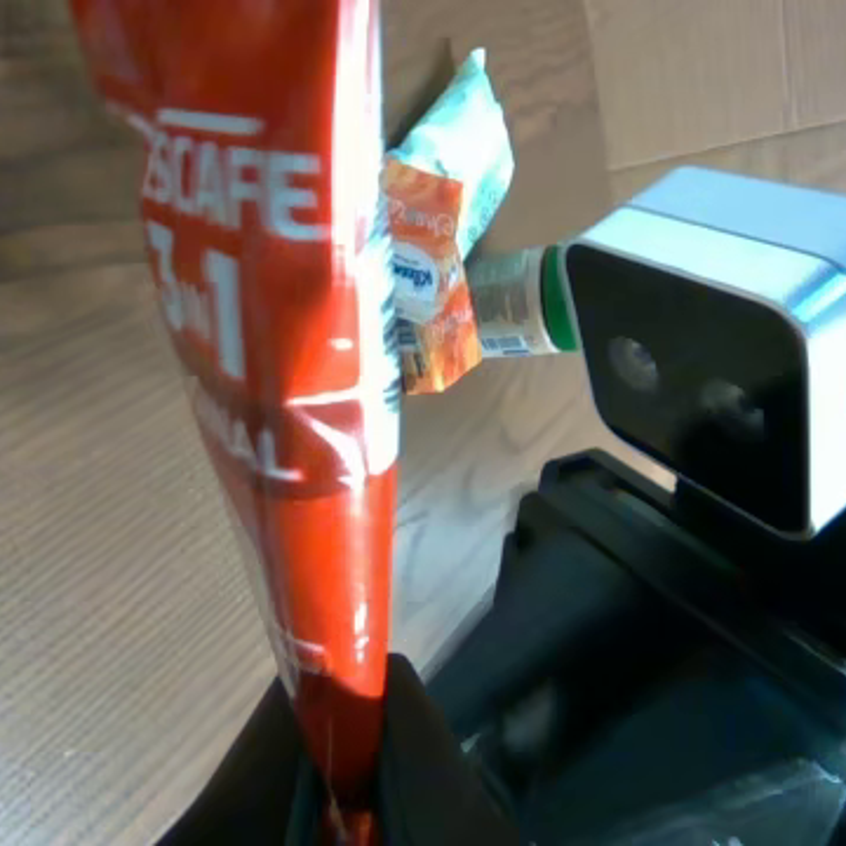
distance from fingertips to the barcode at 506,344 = 399 millimetres
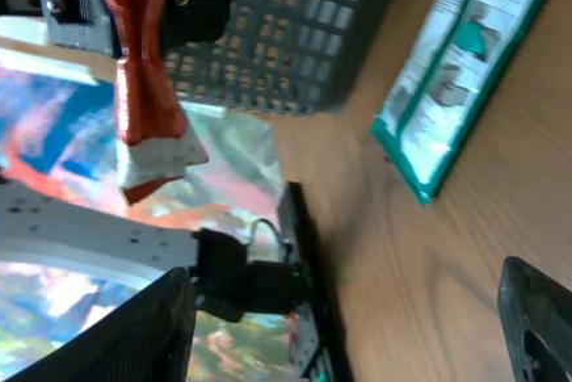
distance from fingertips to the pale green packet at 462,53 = 285 millimetres
